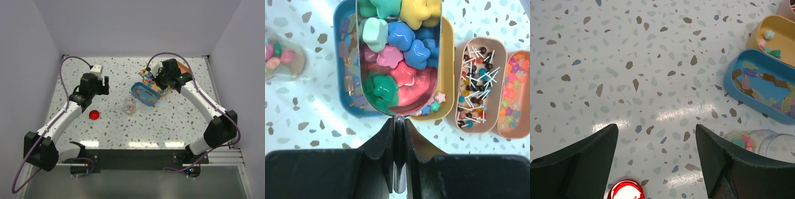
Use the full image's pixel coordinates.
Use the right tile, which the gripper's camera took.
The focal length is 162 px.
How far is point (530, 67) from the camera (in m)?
0.328
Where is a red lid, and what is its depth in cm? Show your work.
Location: (625, 190)
Opposite edges: (611, 189), (642, 189)
Size in the image = 642 - 611 = 31 px
Real size ≈ 5.5 cm
Distance from the camera = focal length · real size / size in the image = 162 · 5.5 / 31 = 28.7 cm
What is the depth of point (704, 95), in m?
0.340
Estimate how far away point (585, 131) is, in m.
0.309
